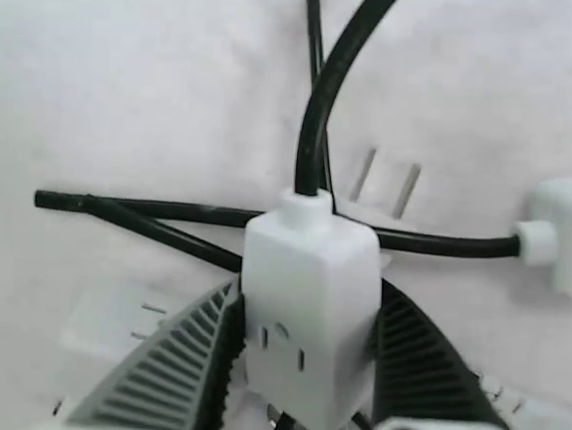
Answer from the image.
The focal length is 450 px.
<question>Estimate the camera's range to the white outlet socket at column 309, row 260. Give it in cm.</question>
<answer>Roughly 9.5 centimetres.</answer>
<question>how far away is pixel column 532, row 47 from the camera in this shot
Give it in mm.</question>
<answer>It's 102 millimetres away.</answer>
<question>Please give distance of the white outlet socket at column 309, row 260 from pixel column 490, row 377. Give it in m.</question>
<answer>About 0.077 metres apart.</answer>
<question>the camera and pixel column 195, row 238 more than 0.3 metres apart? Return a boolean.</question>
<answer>false</answer>
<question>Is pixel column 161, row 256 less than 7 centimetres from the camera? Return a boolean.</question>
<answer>false</answer>
